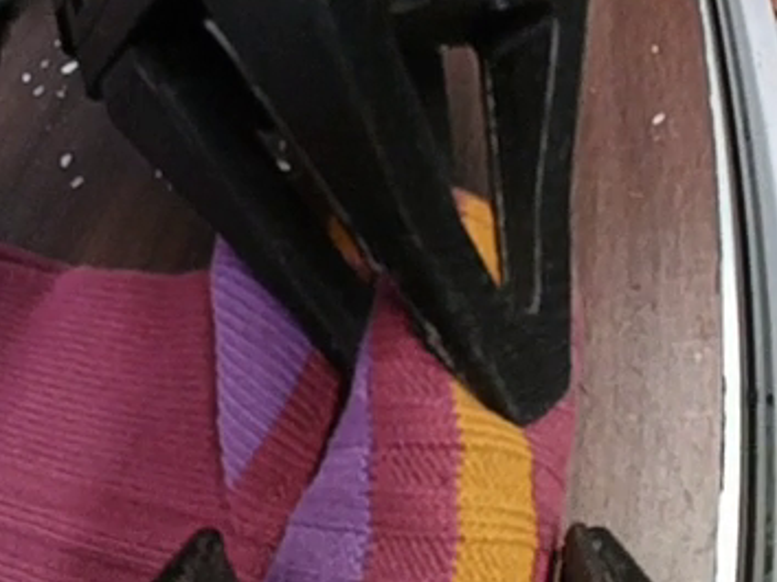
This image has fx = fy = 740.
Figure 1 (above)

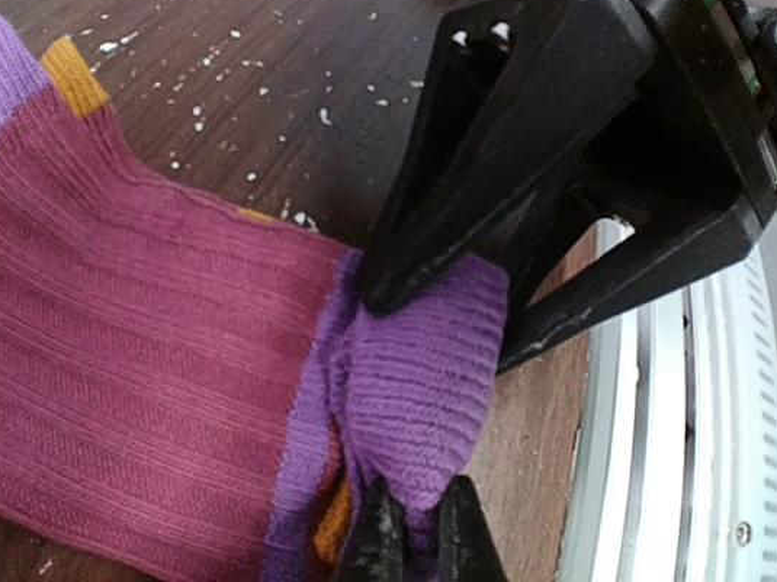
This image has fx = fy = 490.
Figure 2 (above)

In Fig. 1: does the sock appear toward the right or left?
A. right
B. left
B. left
